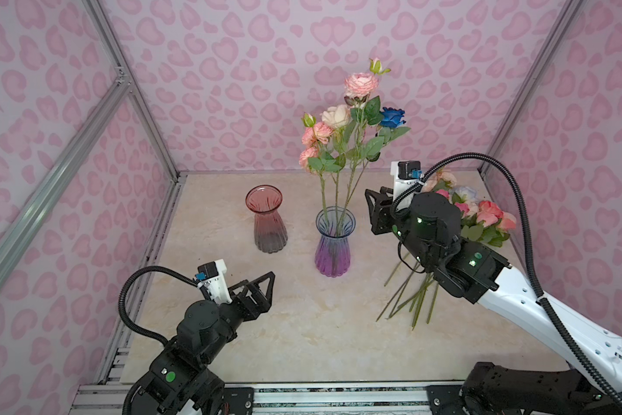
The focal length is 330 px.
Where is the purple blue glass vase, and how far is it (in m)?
(335, 224), 0.869 m
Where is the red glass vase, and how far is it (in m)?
(270, 235), 0.939 m
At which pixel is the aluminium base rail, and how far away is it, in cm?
(81, 406), 77.2 cm
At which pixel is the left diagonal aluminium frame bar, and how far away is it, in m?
(92, 128), 0.786 m
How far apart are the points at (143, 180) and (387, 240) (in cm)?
82.5
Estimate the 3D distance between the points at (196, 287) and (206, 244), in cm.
42.6
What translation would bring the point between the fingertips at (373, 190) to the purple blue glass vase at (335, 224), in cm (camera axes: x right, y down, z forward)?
-6.8, 8.7, 17.7
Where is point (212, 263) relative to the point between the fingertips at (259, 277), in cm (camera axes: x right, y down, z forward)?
-8.3, -4.8, -8.4
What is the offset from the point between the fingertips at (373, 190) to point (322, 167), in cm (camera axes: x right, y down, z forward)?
-10.7, -5.7, 6.8
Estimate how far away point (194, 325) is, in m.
0.538
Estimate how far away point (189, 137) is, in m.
1.150
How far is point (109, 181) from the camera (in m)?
0.908
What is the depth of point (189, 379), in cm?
53.9
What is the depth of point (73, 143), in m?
0.751
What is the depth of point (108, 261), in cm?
89.8
